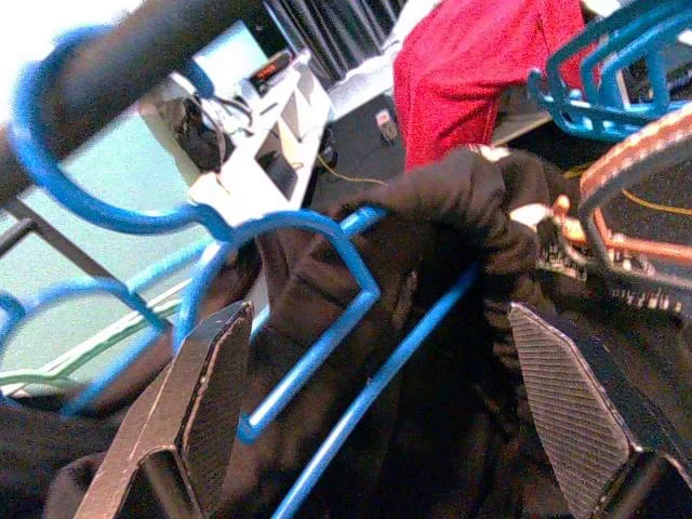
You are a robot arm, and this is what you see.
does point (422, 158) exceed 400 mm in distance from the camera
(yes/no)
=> yes
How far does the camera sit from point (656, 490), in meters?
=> 0.067 m
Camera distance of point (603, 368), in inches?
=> 3.1 in
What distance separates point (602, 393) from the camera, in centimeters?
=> 7.5 cm
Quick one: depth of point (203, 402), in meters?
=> 0.076 m
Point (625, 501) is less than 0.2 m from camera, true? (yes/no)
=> yes
